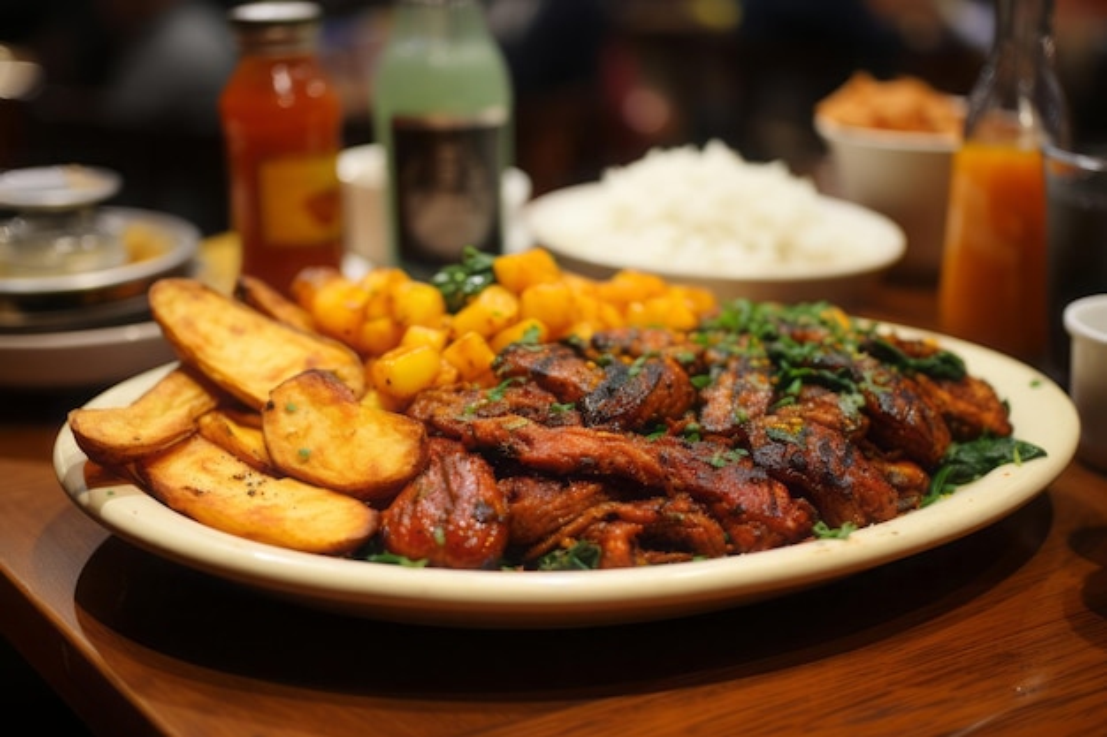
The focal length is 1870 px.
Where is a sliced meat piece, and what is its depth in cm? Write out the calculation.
Location: (660, 471)
Edges: (473, 421), (812, 516)
Size in pixels = √((812 - 473)² + (516 - 421)²) = 352 px
Real size ≈ 11.9 cm
Distance from the camera = focal length · real size / size in pixels = 1870 · 11.9 / 352 = 63.2 cm
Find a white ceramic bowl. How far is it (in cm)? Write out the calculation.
Location: (722, 276)
Edges: (531, 234), (895, 262)
Size in pixels = √((895 - 531)² + (262 - 234)²) = 365 px
Real size ≈ 18.9 cm
Distance from the camera = focal length · real size / size in pixels = 1870 · 18.9 / 365 = 96.8 cm
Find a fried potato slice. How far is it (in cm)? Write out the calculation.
Location: (255, 501)
Edges: (138, 463), (370, 536)
Size in pixels = √((370 - 138)² + (536 - 463)²) = 243 px
Real size ≈ 8.0 cm
Distance from the camera = focal length · real size / size in pixels = 1870 · 8.0 / 243 = 61.6 cm
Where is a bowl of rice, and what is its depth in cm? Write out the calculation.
Location: (718, 227)
Edges: (527, 205), (902, 251)
Size in pixels = √((902 - 527)² + (251 - 205)²) = 378 px
Real size ≈ 20.2 cm
Distance from the camera = focal length · real size / size in pixels = 1870 · 20.2 / 378 = 99.9 cm
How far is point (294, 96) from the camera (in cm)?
94.0
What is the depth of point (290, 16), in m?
0.925
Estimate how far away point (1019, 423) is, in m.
0.716
